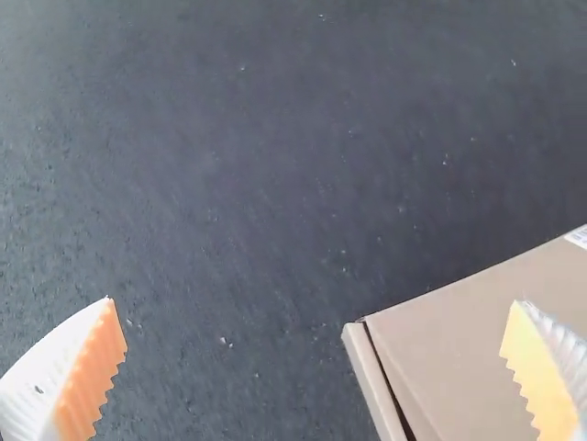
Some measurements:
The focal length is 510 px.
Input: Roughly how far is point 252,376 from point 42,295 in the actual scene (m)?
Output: Around 0.149 m
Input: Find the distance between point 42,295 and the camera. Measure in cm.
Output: Around 28.2 cm
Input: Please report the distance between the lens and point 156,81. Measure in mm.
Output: Around 326 mm
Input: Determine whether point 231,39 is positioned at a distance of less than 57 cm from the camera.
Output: Yep
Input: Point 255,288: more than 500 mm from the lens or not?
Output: Nope
